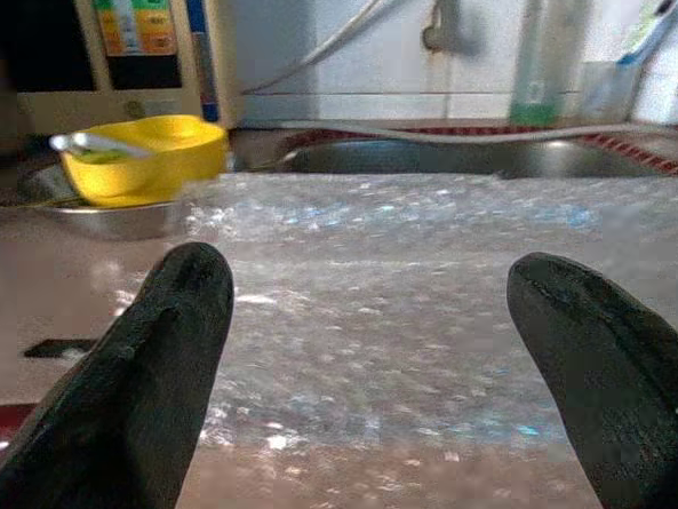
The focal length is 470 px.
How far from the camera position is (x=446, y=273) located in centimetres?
20.6

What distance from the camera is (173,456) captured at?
0.07 m

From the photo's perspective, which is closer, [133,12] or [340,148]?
[133,12]

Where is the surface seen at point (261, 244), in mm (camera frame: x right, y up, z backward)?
(-38, 5, -228)

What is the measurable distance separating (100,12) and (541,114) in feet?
1.79

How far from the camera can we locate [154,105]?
1.613 ft

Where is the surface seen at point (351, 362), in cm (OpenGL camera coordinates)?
(0.5, -3.9, -16.7)

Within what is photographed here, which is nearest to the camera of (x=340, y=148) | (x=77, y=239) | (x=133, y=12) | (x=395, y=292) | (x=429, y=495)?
(x=429, y=495)

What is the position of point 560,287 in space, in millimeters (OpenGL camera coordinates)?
(43, -6, -88)

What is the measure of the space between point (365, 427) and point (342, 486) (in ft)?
0.07

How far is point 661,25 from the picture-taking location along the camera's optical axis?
557 millimetres

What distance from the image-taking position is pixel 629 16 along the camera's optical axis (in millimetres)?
638

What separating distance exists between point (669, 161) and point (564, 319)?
526 millimetres

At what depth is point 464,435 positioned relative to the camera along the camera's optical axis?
150 millimetres

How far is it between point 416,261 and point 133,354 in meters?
0.16

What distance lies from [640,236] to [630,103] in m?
0.51

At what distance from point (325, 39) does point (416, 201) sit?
1.527ft

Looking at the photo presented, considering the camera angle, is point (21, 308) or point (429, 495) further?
point (21, 308)

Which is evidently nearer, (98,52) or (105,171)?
(105,171)

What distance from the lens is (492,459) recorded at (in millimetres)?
149

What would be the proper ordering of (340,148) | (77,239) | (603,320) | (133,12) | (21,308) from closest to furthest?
(603,320)
(21,308)
(77,239)
(133,12)
(340,148)

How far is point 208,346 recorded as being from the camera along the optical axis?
8.5 cm

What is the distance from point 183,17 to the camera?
46.0cm
